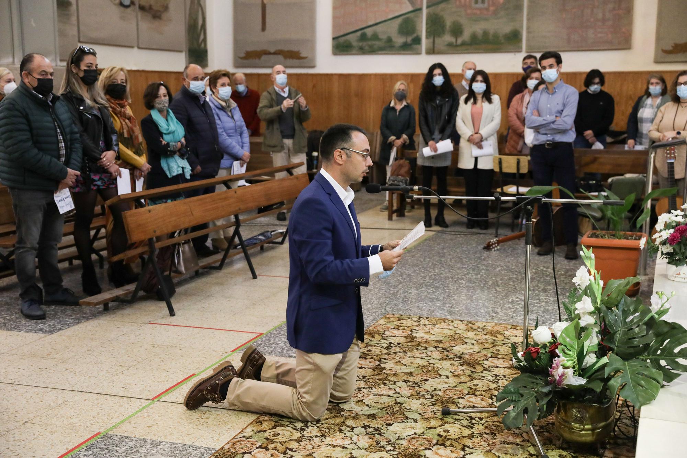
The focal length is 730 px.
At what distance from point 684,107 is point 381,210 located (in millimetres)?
3901

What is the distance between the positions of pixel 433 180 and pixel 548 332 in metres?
5.95

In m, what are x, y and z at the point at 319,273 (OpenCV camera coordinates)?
(-0.10, 0.18, 2.96)

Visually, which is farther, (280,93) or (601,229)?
(280,93)

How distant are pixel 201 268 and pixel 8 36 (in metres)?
4.25

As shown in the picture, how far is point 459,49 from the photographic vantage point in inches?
443

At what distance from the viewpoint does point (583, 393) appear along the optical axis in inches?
111

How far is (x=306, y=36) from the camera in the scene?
12.2 metres

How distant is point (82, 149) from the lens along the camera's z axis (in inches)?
196

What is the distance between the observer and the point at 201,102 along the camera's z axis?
6.38 meters

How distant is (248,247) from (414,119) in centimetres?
339

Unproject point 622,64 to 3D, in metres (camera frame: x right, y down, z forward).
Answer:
(3.98, -2.34, 10.45)

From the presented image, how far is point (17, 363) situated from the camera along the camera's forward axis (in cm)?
389

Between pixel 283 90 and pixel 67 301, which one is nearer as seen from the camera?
pixel 67 301

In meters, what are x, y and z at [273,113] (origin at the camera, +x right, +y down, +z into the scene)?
(-0.81, -1.34, 8.48)

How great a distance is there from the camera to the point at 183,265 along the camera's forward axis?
538cm

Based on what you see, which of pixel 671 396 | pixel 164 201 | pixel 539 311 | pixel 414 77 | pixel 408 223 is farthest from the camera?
pixel 414 77

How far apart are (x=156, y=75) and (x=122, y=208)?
6.06m

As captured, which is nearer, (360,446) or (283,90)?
(360,446)

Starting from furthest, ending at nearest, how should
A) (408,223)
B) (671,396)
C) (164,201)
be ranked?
(408,223) → (164,201) → (671,396)

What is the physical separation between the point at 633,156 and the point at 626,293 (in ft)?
9.08

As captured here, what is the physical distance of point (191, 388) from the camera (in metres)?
3.38

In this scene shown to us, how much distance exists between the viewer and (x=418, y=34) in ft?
37.9
